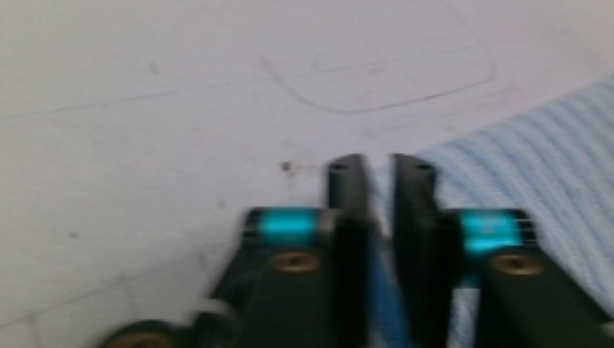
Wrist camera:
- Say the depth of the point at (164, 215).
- 12.6 centimeters
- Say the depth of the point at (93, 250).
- 11.4 centimeters
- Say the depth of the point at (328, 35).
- 20.5 centimeters
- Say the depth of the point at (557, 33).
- 31.0 centimeters
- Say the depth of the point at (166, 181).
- 13.3 centimeters
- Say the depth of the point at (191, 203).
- 13.1 centimeters
